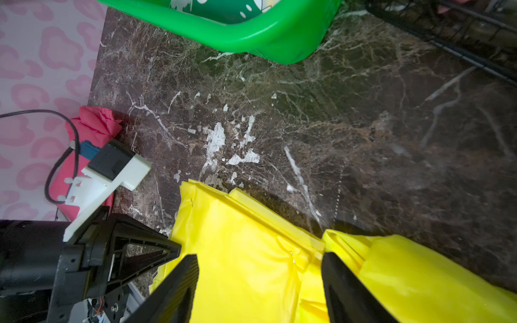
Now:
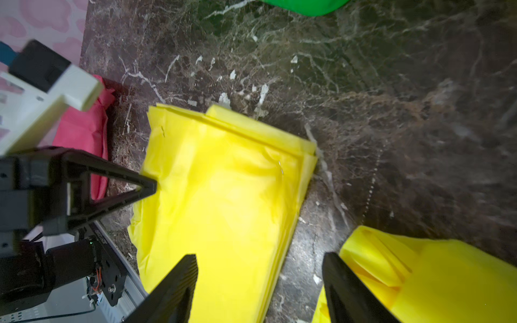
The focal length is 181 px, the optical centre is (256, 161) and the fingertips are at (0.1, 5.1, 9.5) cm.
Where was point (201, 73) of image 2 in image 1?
[199, 106]
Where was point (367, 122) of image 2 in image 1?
[331, 145]
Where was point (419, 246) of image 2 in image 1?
[370, 242]
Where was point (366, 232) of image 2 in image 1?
[332, 234]
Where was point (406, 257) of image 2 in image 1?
[361, 251]
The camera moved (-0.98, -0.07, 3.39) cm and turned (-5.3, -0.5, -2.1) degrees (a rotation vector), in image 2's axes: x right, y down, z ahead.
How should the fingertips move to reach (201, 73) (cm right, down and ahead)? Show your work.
Same point in image 1: (199, 106)
Lens distortion: small, but non-square pixels can throw off triangulation
Depth ≈ 22.9 cm
Right of the camera ≈ -6.9 cm
Down from the camera ≈ -10.4 cm
From the fingertips = (right, down, depth) - fingertips = (-6.9, -10.4, 22.9) - (0.1, 5.1, 9.5) = (-7.0, -15.5, 13.4) cm
Is that point where the fingertips would close? no
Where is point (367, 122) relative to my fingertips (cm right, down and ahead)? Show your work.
Same point in image 1: (331, 145)
Lens distortion: small
With the camera's turn undone = (331, 145) rotated by (5.3, 0.5, 2.1) degrees = (335, 131)
Parallax in x = 335 - 367 = -32 px
Pixels from centre = 335 - 256 = 79 px
Depth = (focal length · move right - pixels from centre · move ahead) / parallax = (181 · (-0.98) - 79 · 3.39) / (-32) = (-177.38 - 267.81) / (-32) = -445.19 / (-32) = 13.9 cm
Right of the camera ≈ 8.6 cm
Down from the camera ≈ -2.8 cm
From the fingertips = (right, down, depth) - fingertips = (8.6, -2.8, 13.9) - (0.1, 5.1, 9.5) = (8.5, -7.9, 4.4) cm
Is that point where the fingertips would close? no
